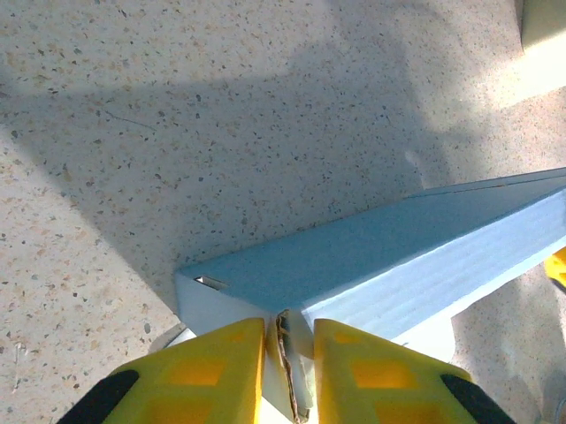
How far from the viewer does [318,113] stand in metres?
0.27

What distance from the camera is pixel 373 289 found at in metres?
0.11

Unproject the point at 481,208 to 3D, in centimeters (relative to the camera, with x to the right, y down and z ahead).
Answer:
(9.7, -0.2, 16.7)

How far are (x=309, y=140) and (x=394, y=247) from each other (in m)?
0.15

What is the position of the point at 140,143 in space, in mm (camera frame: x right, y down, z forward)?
(-82, -39, 198)

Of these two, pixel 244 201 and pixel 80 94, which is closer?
pixel 80 94

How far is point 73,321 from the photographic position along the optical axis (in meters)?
0.17

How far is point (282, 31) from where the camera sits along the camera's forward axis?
25.6 centimetres

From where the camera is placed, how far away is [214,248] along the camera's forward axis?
0.22 metres

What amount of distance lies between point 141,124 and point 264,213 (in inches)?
3.70

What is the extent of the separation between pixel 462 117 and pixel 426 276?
0.31 m

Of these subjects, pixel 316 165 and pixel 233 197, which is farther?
pixel 316 165

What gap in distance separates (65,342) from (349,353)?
0.16 meters

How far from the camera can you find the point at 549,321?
1.417ft

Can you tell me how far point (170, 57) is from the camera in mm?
211

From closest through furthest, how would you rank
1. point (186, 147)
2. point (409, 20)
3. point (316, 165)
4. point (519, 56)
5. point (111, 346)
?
point (111, 346) → point (186, 147) → point (316, 165) → point (409, 20) → point (519, 56)

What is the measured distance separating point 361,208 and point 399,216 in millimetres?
88

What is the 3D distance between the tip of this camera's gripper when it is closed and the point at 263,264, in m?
0.07

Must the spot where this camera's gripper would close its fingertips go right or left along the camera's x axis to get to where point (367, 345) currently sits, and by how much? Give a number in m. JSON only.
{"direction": "right", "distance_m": 0.017}

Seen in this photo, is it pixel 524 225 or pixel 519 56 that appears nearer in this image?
pixel 524 225

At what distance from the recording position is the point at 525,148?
0.44m

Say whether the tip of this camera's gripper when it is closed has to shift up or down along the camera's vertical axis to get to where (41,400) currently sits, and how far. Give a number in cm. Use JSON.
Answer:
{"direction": "down", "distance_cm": 5.7}

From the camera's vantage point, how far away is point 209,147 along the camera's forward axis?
219 mm

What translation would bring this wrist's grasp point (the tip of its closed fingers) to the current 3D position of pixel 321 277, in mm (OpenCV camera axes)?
(12, -12, 22)

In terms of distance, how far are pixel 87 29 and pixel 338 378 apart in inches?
8.55

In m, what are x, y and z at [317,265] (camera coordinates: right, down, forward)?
(0.013, 0.021, 0.132)

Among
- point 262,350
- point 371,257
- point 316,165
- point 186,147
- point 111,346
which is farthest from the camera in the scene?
point 316,165
